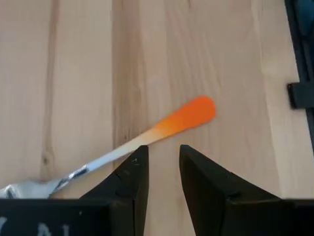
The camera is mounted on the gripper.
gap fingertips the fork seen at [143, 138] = 6.0cm
